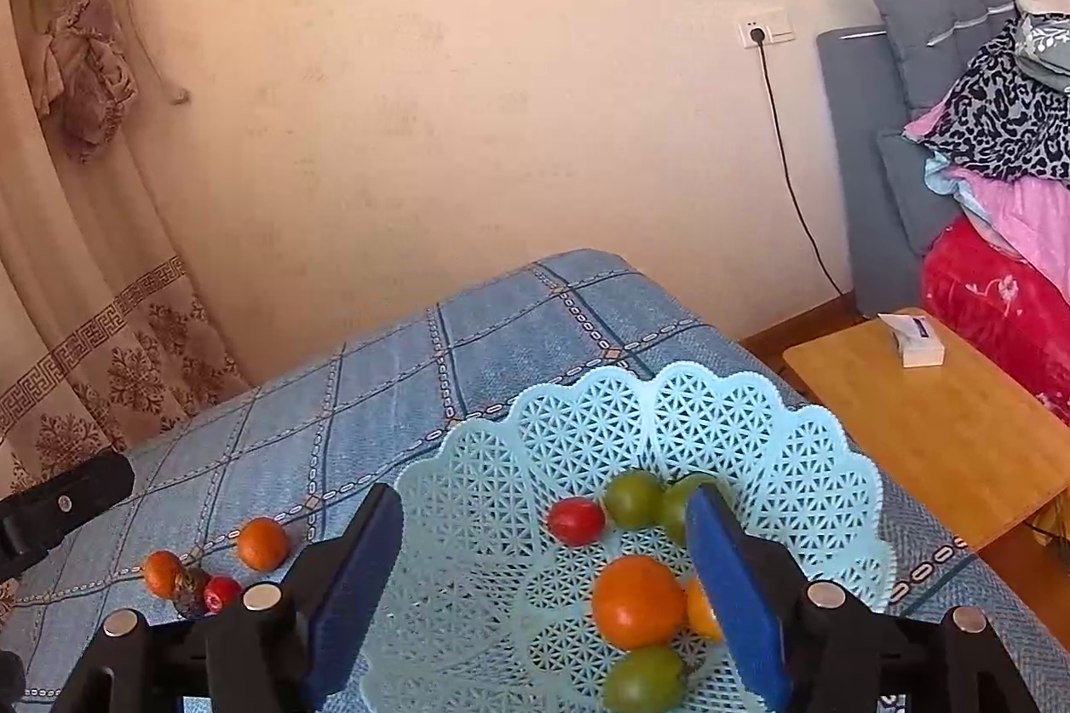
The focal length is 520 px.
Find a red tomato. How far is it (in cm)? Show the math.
Position in the image: (576, 520)
Edges: (558, 539), (595, 502)
Span in the image = sqrt((595 - 558)^2 + (539 - 502)^2) = 52 px
Physical span: about 2.5 cm
Depth = focal length * physical span / span in the image = 520 * 2.5 / 52 = 25.0 cm
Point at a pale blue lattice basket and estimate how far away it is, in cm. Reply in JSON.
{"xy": [631, 399], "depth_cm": 27.6}
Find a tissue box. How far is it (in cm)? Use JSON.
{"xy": [917, 339], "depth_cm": 82.3}
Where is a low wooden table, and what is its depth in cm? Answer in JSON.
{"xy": [946, 433], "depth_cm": 67.3}
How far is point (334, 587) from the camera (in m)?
0.08
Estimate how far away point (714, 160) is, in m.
1.20
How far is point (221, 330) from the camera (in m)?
1.15
